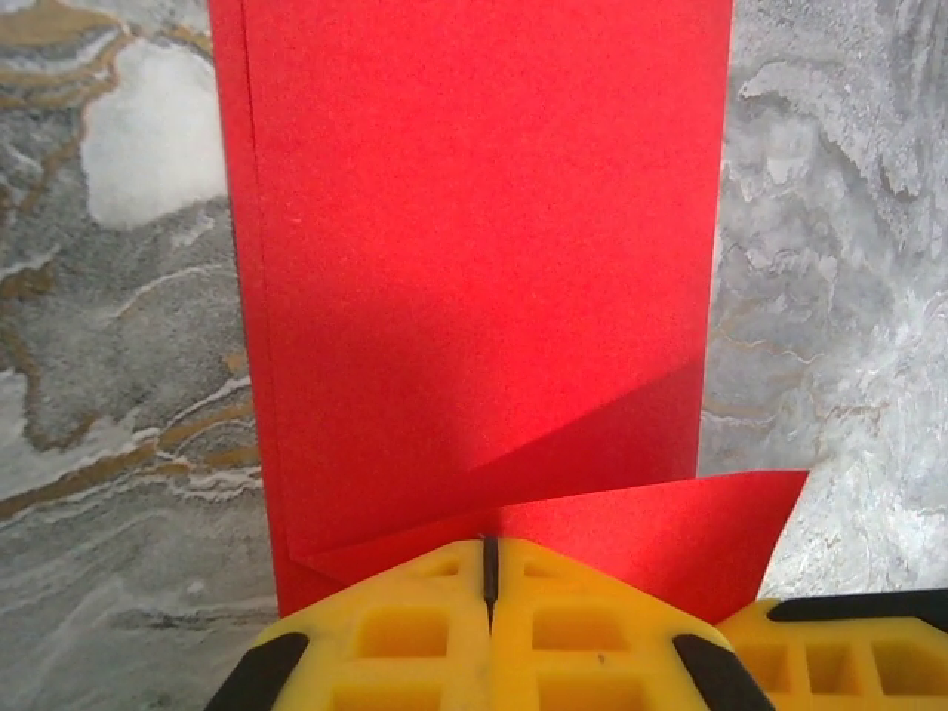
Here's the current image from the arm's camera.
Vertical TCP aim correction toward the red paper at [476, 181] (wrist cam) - up
